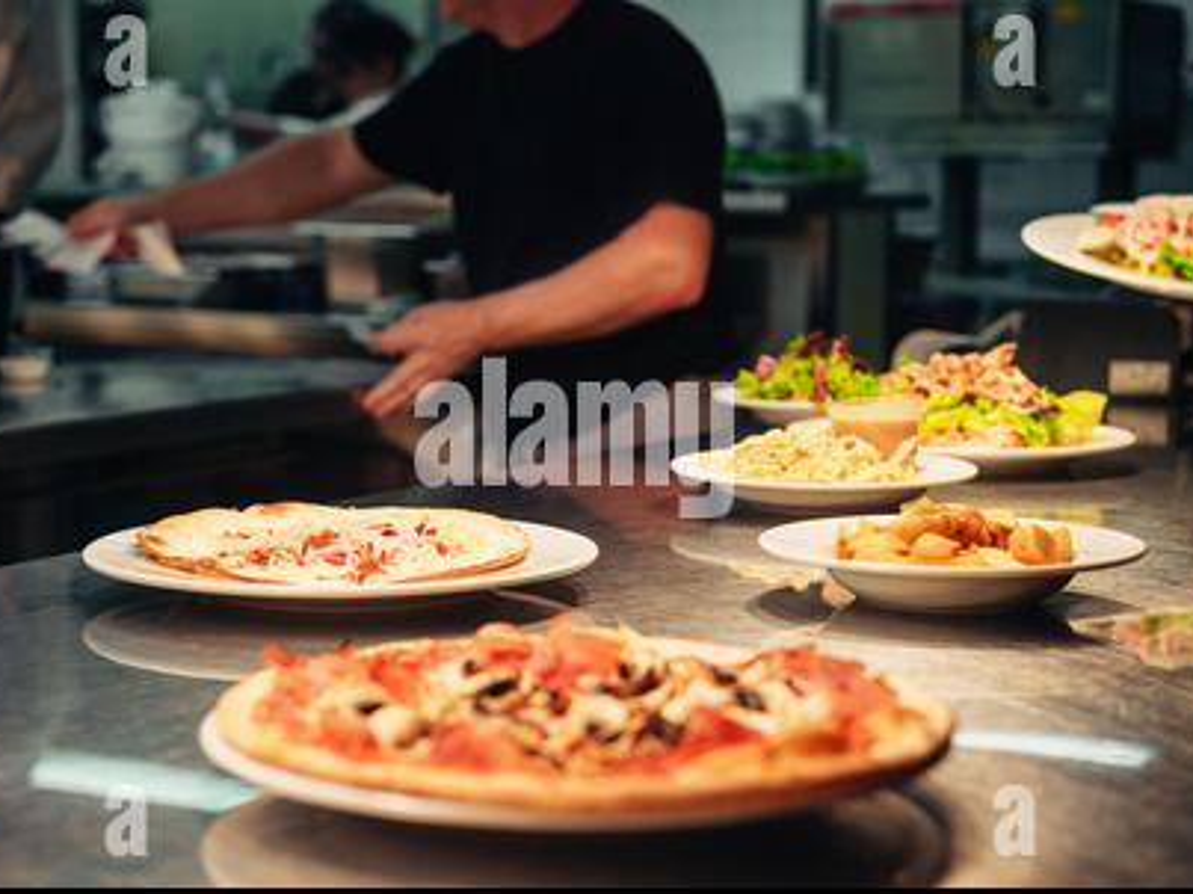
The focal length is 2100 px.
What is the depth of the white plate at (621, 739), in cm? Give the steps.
Edge pixels: (202, 724), (955, 724)
Actual size ≈ 38.1 cm
Size in the image = 955 - 202 = 753 px
Depth = focal length · actual size / size in the image = 2100 · 38.1 / 753 = 106.3 cm
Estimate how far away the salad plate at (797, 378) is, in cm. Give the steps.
Edge pixels: (735, 406), (866, 367)
Actual size ≈ 18.4 cm
Size in the image = √((866 - 735)² + (406 - 367)²) = 137 px
Depth = focal length · actual size / size in the image = 2100 · 18.4 / 137 = 282.0 cm
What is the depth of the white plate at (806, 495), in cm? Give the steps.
Edge pixels: (673, 474), (976, 476)
Actual size ≈ 31.6 cm
Size in the image = √((976 - 673)² + (476 - 474)²) = 303 px
Depth = focal length · actual size / size in the image = 2100 · 31.6 / 303 = 219.0 cm
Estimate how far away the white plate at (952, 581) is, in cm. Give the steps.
Edge pixels: (757, 542), (1145, 554)
Actual size ≈ 31.4 cm
Size in the image = √((1145 - 757)² + (554 - 542)²) = 388 px
Depth = focal length · actual size / size in the image = 2100 · 31.4 / 388 = 169.9 cm
